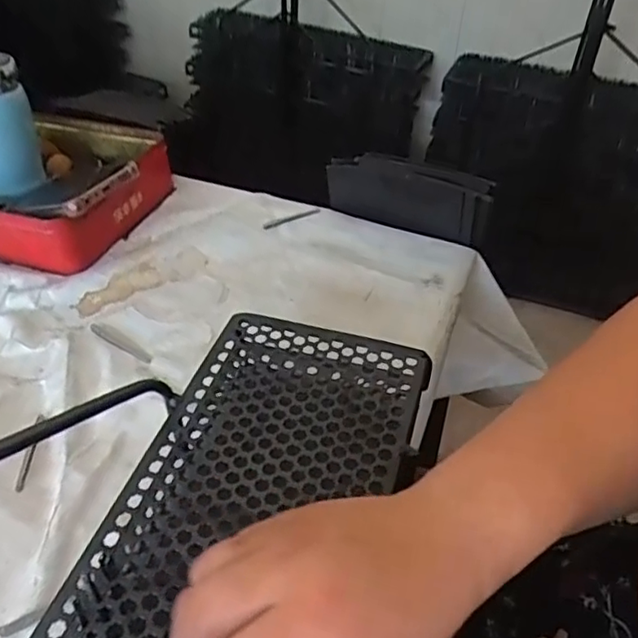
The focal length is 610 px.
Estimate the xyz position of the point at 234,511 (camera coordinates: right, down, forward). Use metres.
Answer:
(-0.046, 0.104, 0.328)

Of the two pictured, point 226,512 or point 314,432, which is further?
point 314,432

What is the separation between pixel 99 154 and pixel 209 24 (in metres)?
0.877

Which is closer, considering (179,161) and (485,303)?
(485,303)

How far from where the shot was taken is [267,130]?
1536mm

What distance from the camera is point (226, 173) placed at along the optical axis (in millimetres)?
1676

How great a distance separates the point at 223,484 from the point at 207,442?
0.033 meters

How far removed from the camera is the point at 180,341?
1.704ft

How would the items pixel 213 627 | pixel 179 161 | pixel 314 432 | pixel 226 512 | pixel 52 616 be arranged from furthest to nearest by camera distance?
1. pixel 179 161
2. pixel 314 432
3. pixel 226 512
4. pixel 52 616
5. pixel 213 627

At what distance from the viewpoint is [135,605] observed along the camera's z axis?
0.289 m

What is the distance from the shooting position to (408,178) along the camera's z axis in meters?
0.609

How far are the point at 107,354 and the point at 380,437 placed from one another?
0.834 ft

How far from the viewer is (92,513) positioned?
15.47 inches

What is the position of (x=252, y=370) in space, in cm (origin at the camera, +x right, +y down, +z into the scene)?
(-4.5, 3.5, 40.7)

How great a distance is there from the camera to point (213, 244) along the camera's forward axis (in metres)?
0.619

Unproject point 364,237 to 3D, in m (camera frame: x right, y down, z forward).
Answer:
(0.048, -0.085, 0.641)

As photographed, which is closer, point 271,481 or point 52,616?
point 52,616

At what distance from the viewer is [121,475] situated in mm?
416

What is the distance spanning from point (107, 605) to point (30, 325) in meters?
0.301

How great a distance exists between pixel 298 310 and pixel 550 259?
105.3cm

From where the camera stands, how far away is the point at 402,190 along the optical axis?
60.4cm

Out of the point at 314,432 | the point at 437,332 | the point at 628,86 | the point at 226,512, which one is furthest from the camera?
the point at 628,86

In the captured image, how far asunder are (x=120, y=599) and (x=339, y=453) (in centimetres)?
13.9
